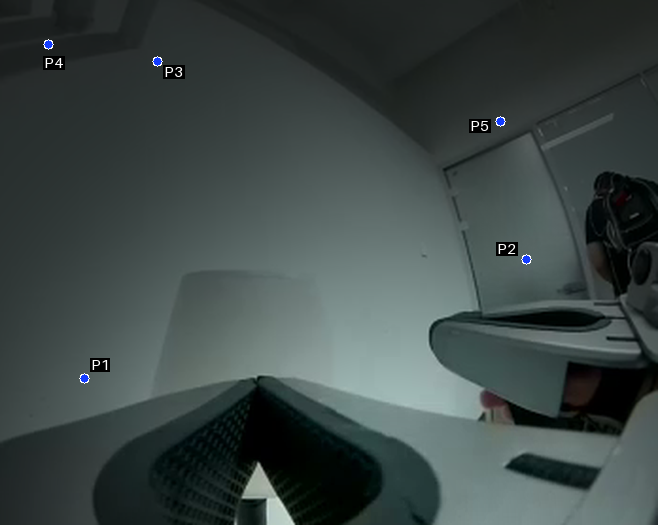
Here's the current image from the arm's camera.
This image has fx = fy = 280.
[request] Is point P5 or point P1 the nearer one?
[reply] Point P1 is in front.
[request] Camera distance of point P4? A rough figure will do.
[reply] 420 millimetres, roughly.
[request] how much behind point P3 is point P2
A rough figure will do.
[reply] by 1355 millimetres
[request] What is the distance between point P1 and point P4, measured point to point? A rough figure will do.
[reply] Just about 926 millimetres.
